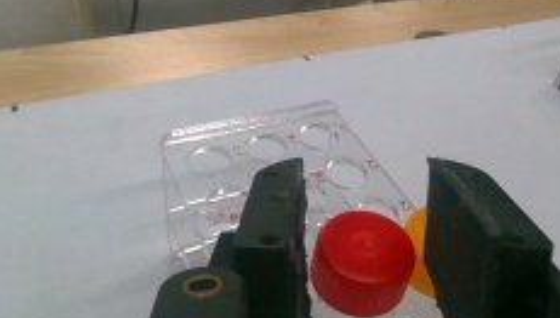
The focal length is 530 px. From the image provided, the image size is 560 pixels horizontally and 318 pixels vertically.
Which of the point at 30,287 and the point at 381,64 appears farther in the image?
the point at 381,64

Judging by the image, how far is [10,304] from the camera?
231 mm

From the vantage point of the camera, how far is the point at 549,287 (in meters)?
0.070

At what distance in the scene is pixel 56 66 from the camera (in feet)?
1.312

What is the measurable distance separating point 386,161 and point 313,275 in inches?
9.30

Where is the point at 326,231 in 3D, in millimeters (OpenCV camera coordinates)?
(8, 13, 93)

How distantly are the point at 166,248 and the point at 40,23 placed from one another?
1.692m

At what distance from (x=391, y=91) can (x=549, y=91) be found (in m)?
0.129

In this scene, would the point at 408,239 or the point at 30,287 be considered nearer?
the point at 408,239

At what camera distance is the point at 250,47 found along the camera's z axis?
1.464 feet

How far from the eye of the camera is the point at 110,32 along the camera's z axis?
1.659m

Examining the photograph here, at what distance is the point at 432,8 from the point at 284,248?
0.507 metres

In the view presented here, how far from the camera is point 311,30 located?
47.7 cm

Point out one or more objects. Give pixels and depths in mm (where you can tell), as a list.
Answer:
- red-capped tube [362,263]: 88 mm
- clear rack [216,163]
- orange cap [418,253]

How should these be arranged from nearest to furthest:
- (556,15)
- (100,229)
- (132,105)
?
(100,229) → (132,105) → (556,15)

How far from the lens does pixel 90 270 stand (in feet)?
0.810

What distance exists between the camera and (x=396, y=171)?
0.315 metres

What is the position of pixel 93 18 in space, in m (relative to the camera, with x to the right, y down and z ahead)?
(-0.579, -0.436, 1.715)
